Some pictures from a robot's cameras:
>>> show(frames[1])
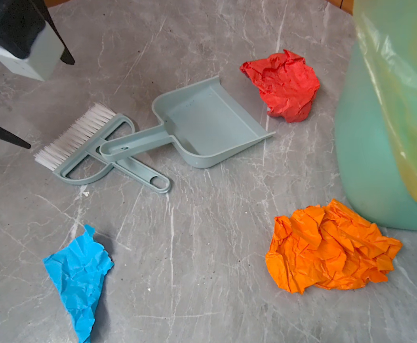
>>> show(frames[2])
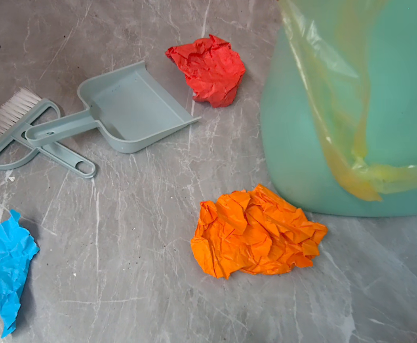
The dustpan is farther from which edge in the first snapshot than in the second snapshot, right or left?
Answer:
Left
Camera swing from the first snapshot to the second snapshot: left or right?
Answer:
Right
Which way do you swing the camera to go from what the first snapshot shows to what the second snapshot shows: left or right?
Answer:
Right
